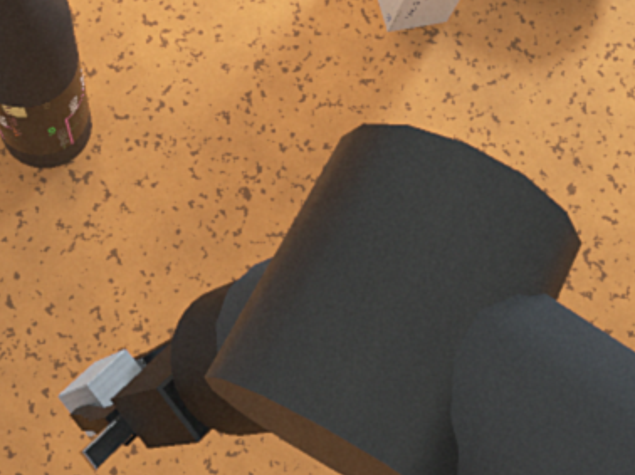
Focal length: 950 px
Prompt: Who's closer to the camera, pixel (x=293, y=98) or the bottle at (x=22, y=56)? Return JSON.
Response: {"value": "bottle at (x=22, y=56)"}

Prompt: Can you tell how far pixel (x=417, y=309) is from the camera (cm)? Roughly is fine. Return JSON.
Response: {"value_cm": 31}

Prompt: Camera-to-pixel (x=321, y=247) range (cm)? Roughly is fine. Return JSON.
Response: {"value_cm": 33}

Prompt: Figure out whether pixel (x=309, y=281) or pixel (x=293, y=173) is nearer the camera. Return JSON.
Response: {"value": "pixel (x=309, y=281)"}

Prompt: Camera-to-pixel (x=474, y=360) range (cm)? Roughly is fine. Return JSON.
Response: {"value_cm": 31}

Prompt: Using depth, how far is the bottle at (x=22, y=56) from pixel (x=309, y=281) (cm)? Roughly is fine. Return JSON.
Response: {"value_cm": 42}

